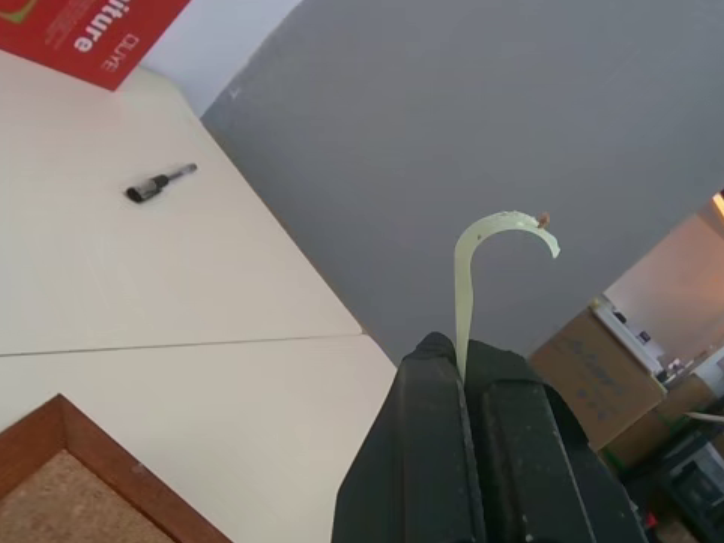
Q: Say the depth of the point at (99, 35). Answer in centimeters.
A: 52.4
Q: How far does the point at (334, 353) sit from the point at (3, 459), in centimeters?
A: 33.7
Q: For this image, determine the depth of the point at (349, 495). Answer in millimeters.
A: 64
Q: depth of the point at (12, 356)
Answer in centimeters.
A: 26.4
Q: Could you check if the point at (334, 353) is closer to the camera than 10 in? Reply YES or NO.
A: NO
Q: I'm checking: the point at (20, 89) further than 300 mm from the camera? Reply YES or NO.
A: YES
